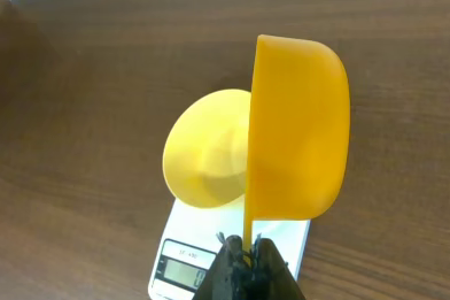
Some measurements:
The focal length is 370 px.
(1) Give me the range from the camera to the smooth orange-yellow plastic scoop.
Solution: 10.2 centimeters
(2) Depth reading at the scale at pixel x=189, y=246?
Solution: 38.1 centimeters
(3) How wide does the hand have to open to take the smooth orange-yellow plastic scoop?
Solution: 2.8 centimeters
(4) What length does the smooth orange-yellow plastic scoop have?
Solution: 5.2 centimeters
